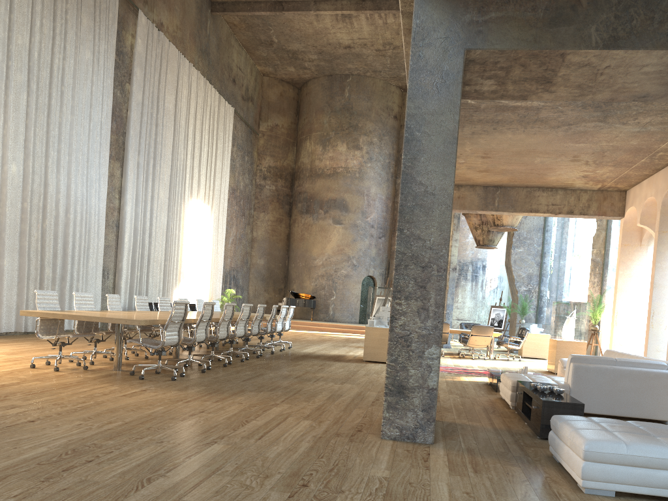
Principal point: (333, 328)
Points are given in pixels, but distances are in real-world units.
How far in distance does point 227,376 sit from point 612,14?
6028mm

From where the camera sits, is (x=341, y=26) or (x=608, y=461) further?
(x=341, y=26)

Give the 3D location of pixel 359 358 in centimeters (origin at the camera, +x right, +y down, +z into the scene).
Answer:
(56, 66, 1241)

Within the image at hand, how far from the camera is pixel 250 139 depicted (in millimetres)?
25774

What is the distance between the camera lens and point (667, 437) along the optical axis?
394 cm

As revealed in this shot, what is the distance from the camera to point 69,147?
512 inches

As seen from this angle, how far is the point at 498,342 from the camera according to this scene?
1509cm

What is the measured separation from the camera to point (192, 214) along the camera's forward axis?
1984 centimetres

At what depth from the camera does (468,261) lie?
25.3m

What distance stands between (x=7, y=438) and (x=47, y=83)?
1066 centimetres

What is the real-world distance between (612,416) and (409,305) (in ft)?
12.3

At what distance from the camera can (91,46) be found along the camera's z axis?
1346 centimetres

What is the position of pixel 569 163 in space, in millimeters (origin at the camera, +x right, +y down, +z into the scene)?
(4082, -2849, 9923)

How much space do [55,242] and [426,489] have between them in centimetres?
1179

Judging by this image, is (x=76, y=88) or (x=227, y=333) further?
(x=76, y=88)

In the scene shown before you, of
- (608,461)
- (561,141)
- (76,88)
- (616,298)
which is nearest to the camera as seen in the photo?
(608,461)

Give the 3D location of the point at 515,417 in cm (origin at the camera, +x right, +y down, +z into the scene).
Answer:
(202, 100, 639)

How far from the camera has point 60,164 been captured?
12701 millimetres

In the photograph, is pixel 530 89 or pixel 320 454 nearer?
pixel 320 454

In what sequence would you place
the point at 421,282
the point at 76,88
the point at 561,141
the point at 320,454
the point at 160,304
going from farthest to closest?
the point at 76,88 → the point at 160,304 → the point at 561,141 → the point at 421,282 → the point at 320,454

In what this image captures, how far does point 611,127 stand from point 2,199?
35.4 feet

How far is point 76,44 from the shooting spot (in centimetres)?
1292

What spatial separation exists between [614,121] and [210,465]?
23.3ft
